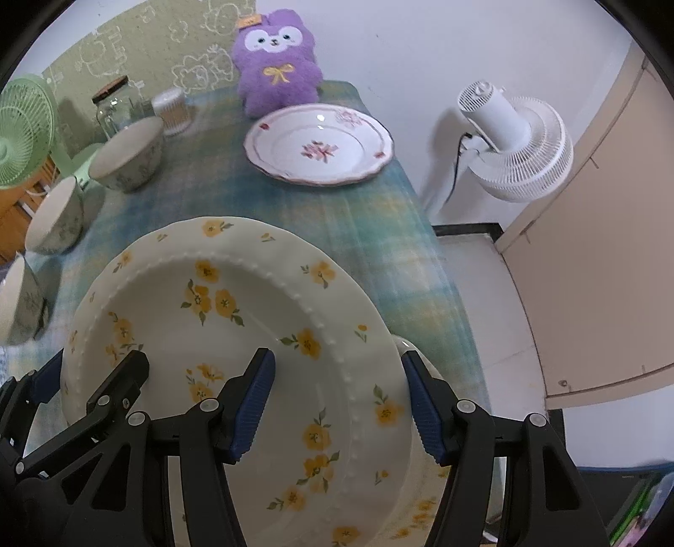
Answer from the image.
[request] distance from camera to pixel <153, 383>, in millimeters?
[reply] 120 millimeters
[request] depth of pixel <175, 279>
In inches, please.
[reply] 4.8 inches
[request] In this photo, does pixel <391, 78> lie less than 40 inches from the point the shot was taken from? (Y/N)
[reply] Y
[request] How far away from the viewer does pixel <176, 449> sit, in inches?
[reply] 2.4 inches
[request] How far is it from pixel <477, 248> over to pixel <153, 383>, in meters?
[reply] 1.326 meters
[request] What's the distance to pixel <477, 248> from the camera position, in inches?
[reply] 44.8 inches
